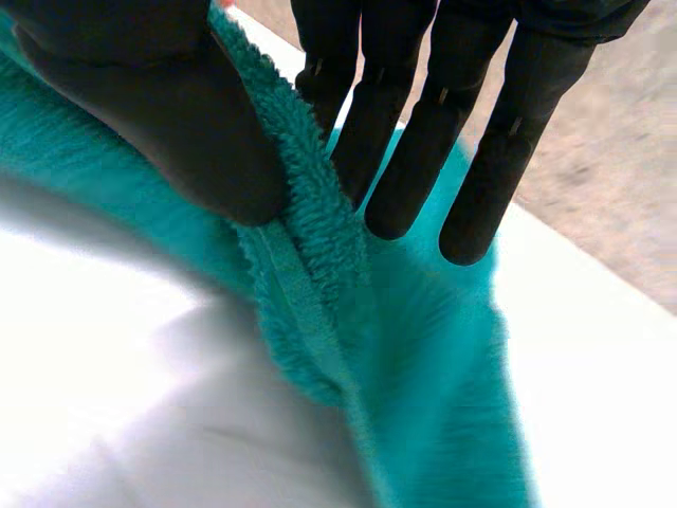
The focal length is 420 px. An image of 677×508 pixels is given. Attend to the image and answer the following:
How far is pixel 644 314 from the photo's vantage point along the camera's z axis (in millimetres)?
421

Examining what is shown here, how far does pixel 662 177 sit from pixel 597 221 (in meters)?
0.079

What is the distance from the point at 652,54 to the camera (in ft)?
1.458

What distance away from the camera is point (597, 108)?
48.2 centimetres

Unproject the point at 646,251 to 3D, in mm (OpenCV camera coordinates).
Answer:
(362, 1, 478)

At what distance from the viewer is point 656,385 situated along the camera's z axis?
11.41 inches

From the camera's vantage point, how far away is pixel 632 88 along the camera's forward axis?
1.507 ft

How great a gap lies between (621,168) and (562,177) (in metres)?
0.062

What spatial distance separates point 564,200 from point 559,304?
0.239m

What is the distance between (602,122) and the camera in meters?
0.481

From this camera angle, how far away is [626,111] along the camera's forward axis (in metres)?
0.466

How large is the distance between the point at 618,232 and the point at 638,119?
129 mm

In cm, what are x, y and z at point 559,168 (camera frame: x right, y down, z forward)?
(28.0, -10.2, 51.7)

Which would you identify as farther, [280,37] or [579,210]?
[280,37]

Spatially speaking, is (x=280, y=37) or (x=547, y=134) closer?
(x=547, y=134)

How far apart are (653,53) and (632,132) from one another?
8.2cm

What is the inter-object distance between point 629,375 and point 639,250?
266mm

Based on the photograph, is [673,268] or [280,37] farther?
[280,37]

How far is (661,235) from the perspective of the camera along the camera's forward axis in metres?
0.467

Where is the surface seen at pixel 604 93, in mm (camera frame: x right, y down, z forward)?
(310, -181, 475)

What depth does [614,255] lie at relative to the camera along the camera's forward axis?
498 millimetres
